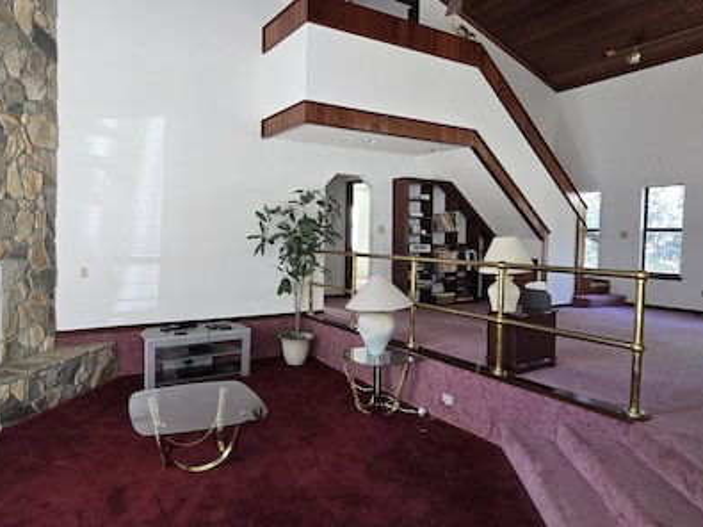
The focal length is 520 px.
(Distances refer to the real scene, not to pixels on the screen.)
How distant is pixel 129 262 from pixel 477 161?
420cm

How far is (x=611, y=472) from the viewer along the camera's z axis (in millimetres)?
2697

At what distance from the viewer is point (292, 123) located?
5.15 meters

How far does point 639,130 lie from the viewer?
838 cm

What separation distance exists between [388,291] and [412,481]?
1.45 m

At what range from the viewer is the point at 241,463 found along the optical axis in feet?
10.4

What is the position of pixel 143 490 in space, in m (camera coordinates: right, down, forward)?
(-1.17, 1.27, 2.80)

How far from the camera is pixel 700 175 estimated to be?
770 cm

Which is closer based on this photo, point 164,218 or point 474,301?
point 164,218

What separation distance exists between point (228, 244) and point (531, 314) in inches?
124

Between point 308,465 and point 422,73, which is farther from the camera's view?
point 422,73

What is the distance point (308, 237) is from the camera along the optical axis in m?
5.70

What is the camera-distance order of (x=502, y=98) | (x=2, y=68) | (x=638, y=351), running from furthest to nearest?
(x=502, y=98), (x=2, y=68), (x=638, y=351)

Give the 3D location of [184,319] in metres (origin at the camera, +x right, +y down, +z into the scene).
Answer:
(-1.79, 0.60, 5.38)

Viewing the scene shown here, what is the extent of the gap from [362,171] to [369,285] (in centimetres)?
291

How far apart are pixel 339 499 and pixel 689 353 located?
3.75 metres

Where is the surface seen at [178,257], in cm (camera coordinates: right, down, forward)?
(-182, -7, 528)

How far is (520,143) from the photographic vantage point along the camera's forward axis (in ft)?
22.0

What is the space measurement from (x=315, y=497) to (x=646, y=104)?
8.05 meters

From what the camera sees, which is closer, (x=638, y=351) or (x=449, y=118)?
(x=638, y=351)

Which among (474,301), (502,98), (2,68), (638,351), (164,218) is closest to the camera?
(638,351)

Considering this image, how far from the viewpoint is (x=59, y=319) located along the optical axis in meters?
4.63

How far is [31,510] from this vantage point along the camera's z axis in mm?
2545
